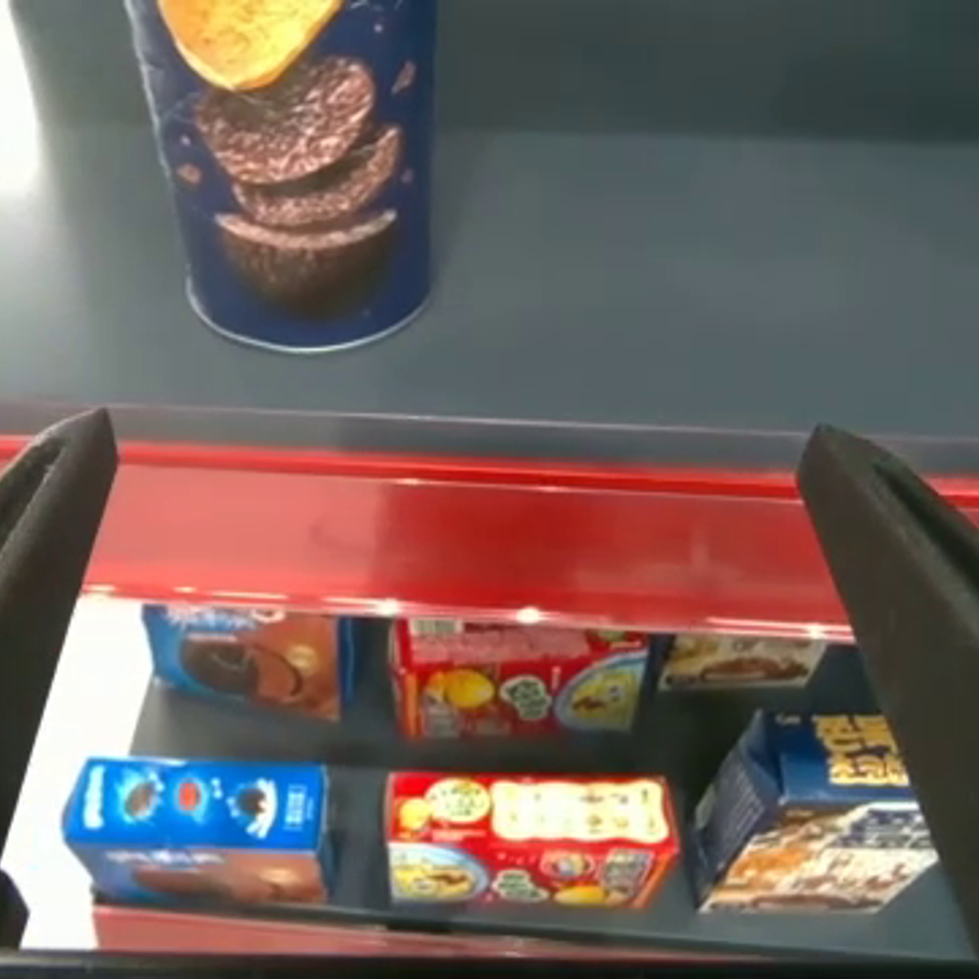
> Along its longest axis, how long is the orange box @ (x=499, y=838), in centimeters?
15.3 cm
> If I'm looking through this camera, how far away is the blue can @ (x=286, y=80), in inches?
6.9 in
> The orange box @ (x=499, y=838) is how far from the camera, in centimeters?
46.3 cm
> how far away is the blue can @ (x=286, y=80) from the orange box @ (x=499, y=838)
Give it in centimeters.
39.6 cm
